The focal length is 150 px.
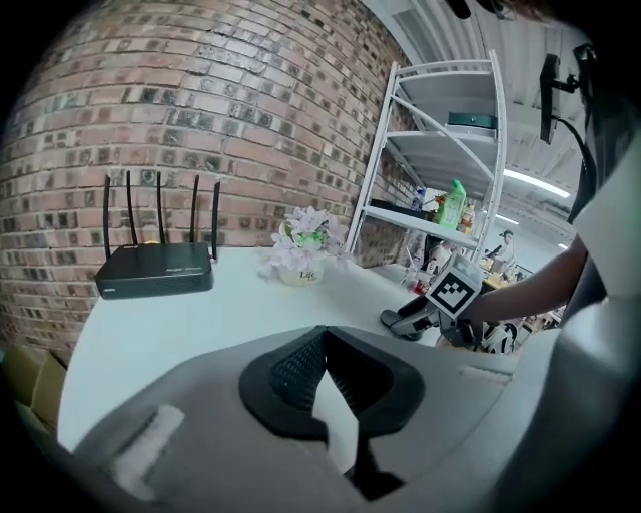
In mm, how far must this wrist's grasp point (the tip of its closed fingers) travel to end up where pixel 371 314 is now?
284

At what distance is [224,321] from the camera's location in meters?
0.220

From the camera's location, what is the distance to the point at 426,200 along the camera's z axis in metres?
1.414

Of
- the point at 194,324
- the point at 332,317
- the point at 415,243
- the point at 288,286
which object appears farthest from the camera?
the point at 415,243

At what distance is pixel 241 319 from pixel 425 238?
6.929 ft

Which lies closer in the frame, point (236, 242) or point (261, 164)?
point (261, 164)

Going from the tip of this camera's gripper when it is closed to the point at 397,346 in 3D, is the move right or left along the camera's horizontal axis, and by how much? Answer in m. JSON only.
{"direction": "right", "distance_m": 0.033}

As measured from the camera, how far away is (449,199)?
0.544m

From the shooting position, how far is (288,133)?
463mm

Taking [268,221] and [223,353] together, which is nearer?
[223,353]

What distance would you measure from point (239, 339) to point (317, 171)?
2.082 feet

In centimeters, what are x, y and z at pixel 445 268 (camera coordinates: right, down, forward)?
(19.6, 2.7, 20.5)

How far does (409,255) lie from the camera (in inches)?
56.14

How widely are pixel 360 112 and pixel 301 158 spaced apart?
435 millimetres

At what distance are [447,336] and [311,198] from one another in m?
0.636

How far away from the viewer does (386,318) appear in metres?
0.319

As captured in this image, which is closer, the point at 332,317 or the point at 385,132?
the point at 332,317

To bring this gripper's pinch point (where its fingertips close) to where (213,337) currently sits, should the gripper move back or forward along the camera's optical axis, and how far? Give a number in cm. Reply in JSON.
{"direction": "forward", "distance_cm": 7.5}

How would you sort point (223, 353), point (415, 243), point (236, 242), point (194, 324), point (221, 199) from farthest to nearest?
point (415, 243) > point (236, 242) > point (221, 199) > point (194, 324) > point (223, 353)

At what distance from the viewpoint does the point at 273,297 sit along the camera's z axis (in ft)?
1.062

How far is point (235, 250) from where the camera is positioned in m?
0.481

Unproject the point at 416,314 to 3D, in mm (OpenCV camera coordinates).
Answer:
(179, 121, 253)

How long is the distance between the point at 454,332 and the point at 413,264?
1.310 metres

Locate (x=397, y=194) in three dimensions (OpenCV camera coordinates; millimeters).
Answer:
(578, -443, 1080)

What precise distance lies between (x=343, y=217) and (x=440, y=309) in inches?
26.31

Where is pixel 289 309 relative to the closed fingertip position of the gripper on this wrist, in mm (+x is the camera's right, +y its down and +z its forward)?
(-78, 68, 192)

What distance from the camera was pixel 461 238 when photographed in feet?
1.501
